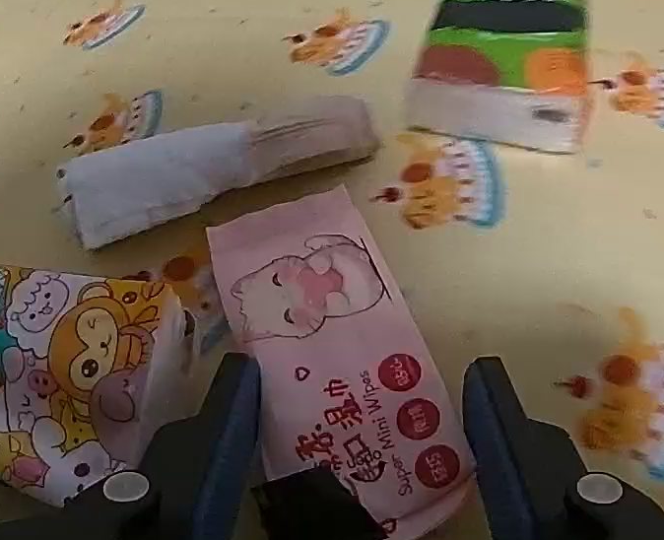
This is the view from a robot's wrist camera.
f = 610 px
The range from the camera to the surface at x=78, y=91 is 8.8 inches.
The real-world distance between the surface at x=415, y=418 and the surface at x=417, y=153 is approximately 3.6 inches.
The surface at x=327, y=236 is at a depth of 5.9 inches.
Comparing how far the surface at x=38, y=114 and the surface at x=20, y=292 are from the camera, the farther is the surface at x=38, y=114.
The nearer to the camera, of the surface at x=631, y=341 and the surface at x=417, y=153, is the surface at x=631, y=341.
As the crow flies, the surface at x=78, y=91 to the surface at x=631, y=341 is 8.5 inches.
